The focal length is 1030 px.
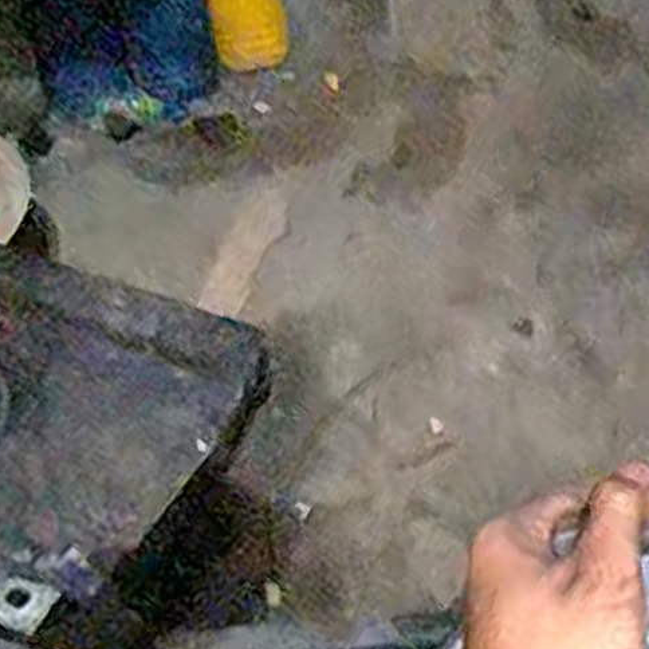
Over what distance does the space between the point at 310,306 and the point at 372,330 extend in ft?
0.230

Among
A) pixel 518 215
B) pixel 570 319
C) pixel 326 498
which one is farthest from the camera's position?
pixel 518 215

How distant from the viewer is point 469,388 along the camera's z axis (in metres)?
0.994

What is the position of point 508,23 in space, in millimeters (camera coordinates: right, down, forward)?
(250, -408, 1383)

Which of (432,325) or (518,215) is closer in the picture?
(432,325)

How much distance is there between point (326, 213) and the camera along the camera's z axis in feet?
3.759

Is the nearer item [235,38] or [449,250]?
[449,250]

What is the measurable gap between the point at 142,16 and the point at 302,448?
560 mm

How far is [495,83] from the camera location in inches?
51.70

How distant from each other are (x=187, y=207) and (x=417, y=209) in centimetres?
26.5

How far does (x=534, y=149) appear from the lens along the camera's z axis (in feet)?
4.017

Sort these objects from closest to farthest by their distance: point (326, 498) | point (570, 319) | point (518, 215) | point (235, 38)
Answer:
point (326, 498) → point (570, 319) → point (518, 215) → point (235, 38)

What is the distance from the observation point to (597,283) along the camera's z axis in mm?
1073

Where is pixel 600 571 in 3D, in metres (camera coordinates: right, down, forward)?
(0.094, 0.085, 0.345)

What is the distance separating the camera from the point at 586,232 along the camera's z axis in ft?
3.683

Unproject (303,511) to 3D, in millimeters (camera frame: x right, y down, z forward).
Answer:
(-18, 169, 931)

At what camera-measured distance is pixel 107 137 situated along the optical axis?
1243mm

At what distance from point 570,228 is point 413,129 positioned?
0.787 ft

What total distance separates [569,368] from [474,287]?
13.8 centimetres

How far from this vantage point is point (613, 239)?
1114 millimetres

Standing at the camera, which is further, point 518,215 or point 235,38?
point 235,38

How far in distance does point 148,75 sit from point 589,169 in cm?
53.4

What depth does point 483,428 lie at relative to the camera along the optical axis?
96.9cm
